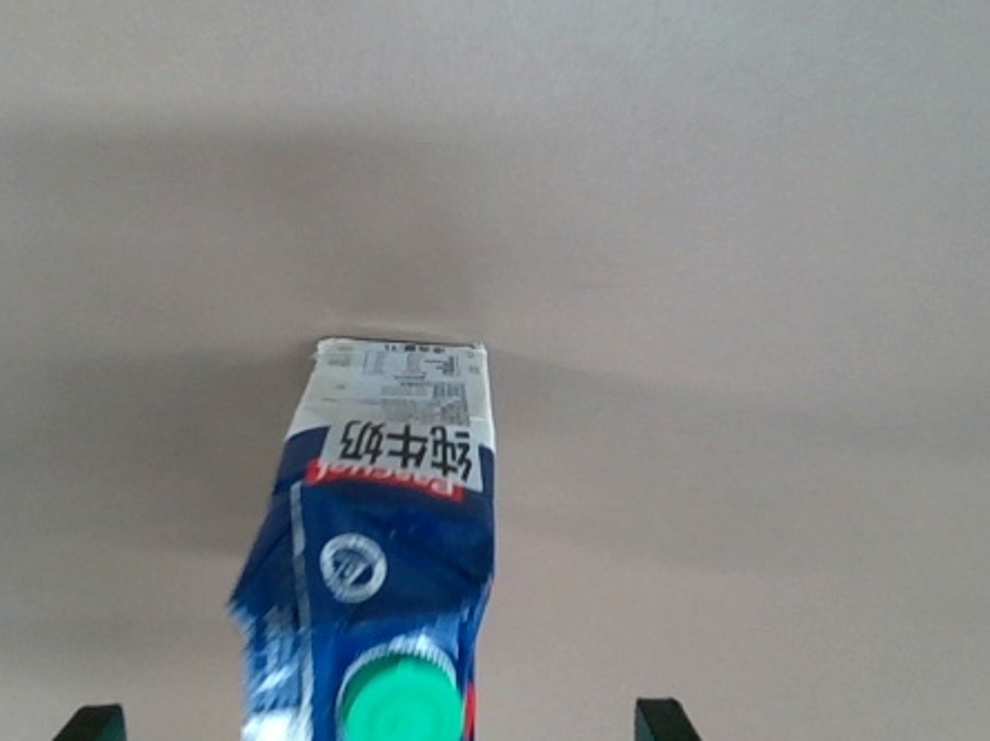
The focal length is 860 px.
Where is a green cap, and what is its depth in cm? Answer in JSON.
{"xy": [401, 704], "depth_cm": 21.3}
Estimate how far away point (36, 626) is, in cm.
44.4
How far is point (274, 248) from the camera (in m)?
0.373
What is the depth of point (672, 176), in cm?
36.3
